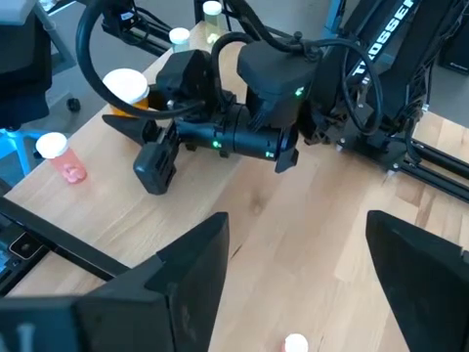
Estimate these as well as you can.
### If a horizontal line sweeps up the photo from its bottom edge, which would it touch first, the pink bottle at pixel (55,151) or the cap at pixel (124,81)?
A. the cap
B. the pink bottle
B

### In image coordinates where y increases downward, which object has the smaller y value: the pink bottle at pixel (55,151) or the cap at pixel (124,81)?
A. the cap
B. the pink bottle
A

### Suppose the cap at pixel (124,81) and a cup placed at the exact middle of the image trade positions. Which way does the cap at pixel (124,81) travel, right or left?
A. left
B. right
B

